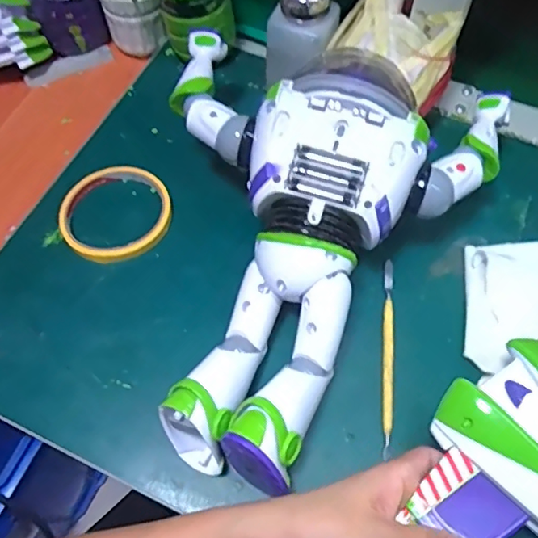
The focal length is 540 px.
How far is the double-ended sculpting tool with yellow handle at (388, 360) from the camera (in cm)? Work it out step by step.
Endpoints: (388, 260), (386, 459)
Actual span ≈ 14.5 cm
Apparent span = √((388 − 386)² + (459 − 260)²) = 199 px
Depth = focal length × actual span / apparent span = 540 × 14.5 / 199 = 39.3 cm
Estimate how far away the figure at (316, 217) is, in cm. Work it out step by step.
Endpoints: (206, 28), (206, 475)
Actual span ≈ 32.5 cm
Apparent span = 475 − 28 = 447 px
Depth = focal length × actual span / apparent span = 540 × 32.5 / 447 = 39.3 cm
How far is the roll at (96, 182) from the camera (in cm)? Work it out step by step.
Endpoints: (57, 216), (171, 216)
Actual span ≈ 9.4 cm
Apparent span = 171 − 57 = 114 px
Depth = focal length × actual span / apparent span = 540 × 9.4 / 114 = 44.5 cm
